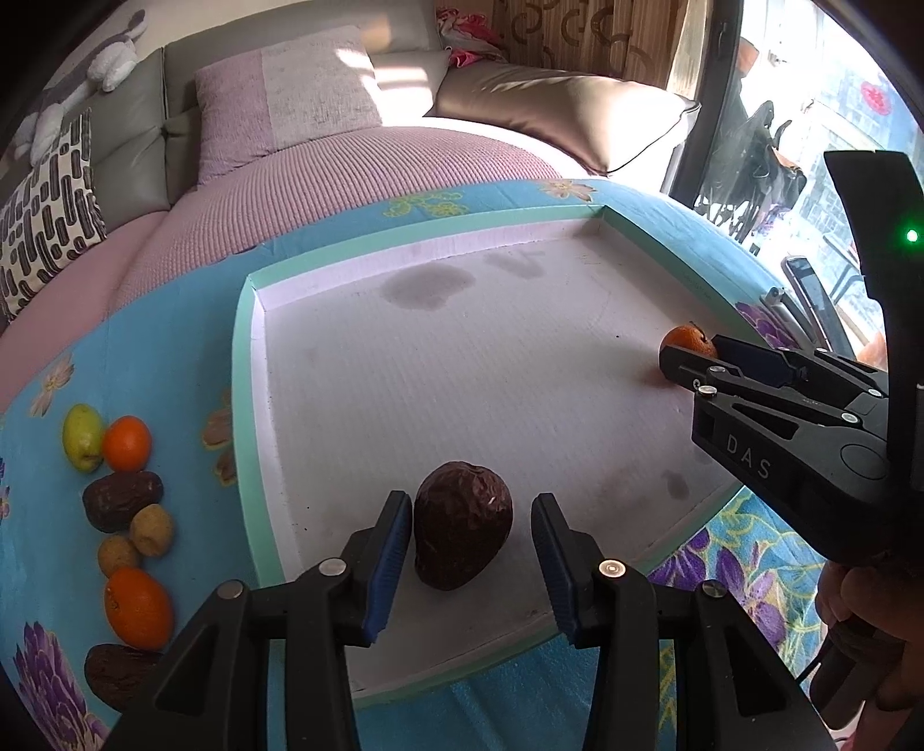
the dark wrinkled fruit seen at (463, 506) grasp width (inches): 1.3
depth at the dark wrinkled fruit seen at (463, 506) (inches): 4.3
